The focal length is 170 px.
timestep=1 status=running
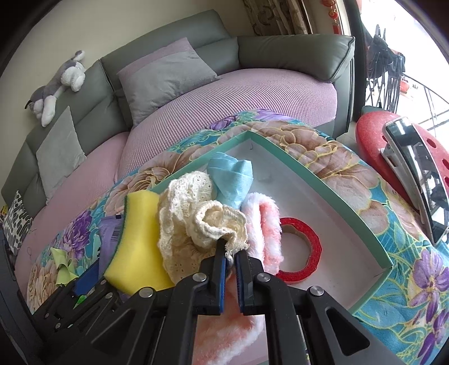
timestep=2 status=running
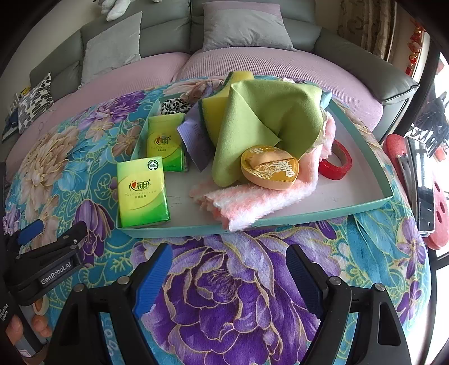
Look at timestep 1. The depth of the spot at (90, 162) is 54.8cm.
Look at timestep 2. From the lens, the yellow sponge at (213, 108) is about 13.8cm away.
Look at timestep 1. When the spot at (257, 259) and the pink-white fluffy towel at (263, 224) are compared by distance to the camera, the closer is the spot at (257, 259).
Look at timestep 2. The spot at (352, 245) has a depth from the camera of 13.8cm.
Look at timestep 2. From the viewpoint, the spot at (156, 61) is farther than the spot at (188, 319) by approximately 38.8cm.
